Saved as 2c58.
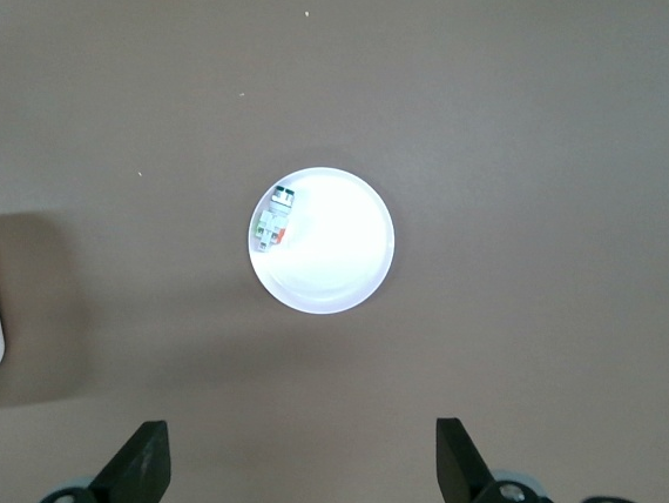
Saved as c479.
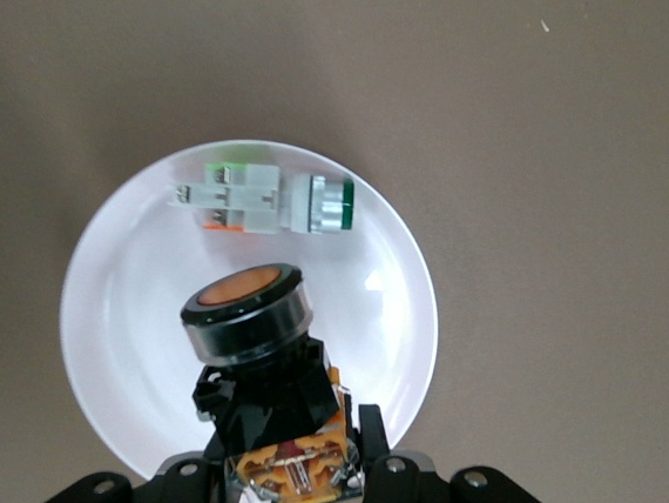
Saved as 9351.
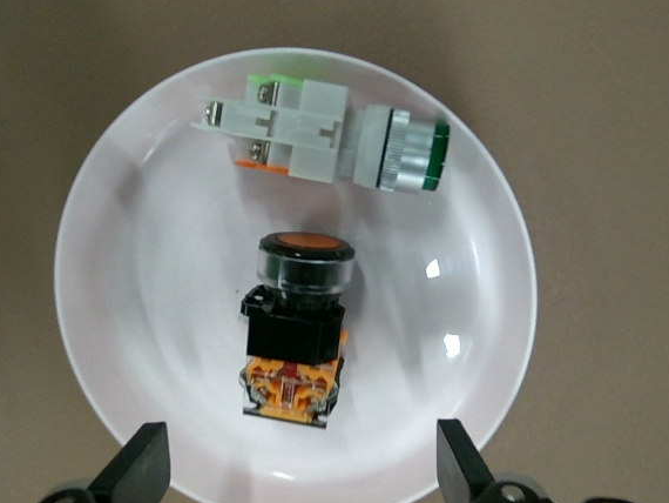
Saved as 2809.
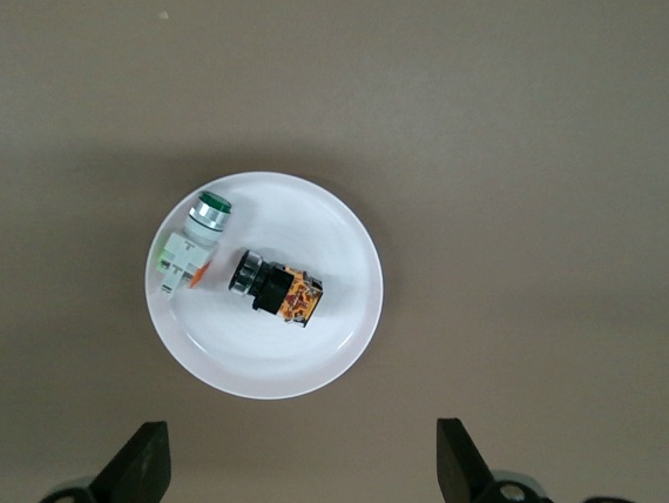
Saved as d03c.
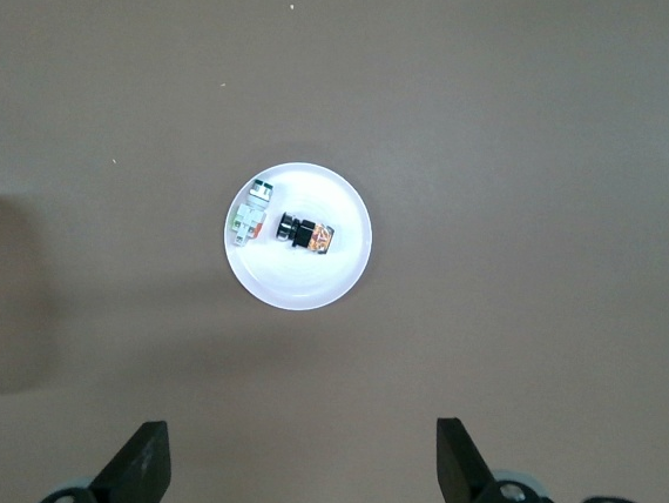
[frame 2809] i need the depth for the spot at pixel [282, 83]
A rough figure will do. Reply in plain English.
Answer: Close to 34 cm.
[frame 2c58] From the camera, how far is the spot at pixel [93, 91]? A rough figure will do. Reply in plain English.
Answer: Close to 58 cm.
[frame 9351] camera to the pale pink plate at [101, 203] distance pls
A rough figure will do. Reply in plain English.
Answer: 18 cm or so.
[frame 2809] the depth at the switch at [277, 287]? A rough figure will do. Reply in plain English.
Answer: The switch at [277, 287] sits about 34 cm away.
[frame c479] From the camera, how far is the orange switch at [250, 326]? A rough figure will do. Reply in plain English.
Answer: Roughly 12 cm from the viewpoint.
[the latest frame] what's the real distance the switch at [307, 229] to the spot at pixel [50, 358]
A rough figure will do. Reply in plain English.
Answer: They're about 38 cm apart.
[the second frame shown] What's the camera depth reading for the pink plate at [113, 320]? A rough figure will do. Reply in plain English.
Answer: Roughly 23 cm from the viewpoint.
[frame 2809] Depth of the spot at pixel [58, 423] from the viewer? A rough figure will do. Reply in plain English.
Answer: It's roughly 39 cm from the lens.
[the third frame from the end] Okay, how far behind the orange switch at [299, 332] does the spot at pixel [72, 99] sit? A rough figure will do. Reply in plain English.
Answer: By about 3 cm.
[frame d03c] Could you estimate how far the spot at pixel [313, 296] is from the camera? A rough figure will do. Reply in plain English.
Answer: Roughly 59 cm.
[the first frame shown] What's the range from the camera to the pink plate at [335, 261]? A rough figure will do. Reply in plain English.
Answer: Maybe 59 cm.
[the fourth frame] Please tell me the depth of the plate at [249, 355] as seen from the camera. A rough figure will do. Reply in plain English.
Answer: Close to 38 cm.
